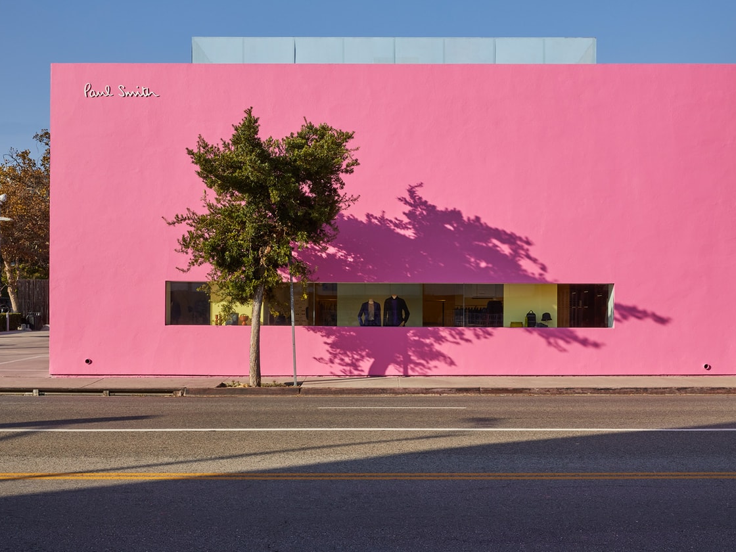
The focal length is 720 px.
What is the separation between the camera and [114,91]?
705 inches

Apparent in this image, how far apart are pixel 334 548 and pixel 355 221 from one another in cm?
1303

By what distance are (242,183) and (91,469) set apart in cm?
805

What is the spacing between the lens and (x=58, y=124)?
17834mm

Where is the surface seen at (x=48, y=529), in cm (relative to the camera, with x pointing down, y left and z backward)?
(199, 250, -567)

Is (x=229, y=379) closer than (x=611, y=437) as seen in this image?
No

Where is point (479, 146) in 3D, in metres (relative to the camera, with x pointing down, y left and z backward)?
(-3.20, -2.76, -17.83)

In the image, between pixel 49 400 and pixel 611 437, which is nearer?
pixel 611 437

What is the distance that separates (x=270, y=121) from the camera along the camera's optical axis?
1789 cm

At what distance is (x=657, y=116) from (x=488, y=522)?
14700 mm

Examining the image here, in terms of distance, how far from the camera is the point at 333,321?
1790cm

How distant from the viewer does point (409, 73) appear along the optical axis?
17.8 meters

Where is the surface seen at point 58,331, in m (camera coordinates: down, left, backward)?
(1.37, 7.63, -17.88)

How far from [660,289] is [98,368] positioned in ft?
46.0

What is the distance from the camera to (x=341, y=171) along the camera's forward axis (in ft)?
51.4

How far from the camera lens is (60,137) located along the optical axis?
1785 cm

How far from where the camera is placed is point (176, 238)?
58.5ft

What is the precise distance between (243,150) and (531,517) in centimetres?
1045

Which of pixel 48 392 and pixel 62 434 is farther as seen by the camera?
pixel 48 392

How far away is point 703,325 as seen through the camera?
17.6 m

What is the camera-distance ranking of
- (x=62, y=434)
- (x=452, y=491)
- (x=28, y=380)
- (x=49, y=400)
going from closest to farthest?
(x=452, y=491) → (x=62, y=434) → (x=49, y=400) → (x=28, y=380)

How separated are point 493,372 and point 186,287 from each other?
790 cm

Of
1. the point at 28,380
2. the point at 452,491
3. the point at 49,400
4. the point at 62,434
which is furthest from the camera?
the point at 28,380
